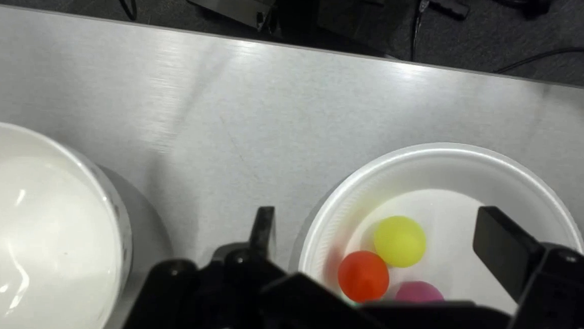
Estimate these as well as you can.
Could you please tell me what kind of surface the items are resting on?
A smooth, light grey tabletop.
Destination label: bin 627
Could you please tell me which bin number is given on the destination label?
The destination label gives bin 627.
Need the farther of the point at (211, 134) and the red ball at (363, 276) from the camera.
the point at (211, 134)
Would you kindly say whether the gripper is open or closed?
The gripper is open.
Of the point at (464, 18) and the yellow ball at (401, 241), which is a longer way from the camera?
the point at (464, 18)
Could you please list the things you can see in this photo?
I can see two white bowls, a yellow ball, a red-orange ball, a pinkish-purple ball, a black gripper, and some dark cables in the background.
depth from camera for the point at (468, 119)
30.5 centimeters
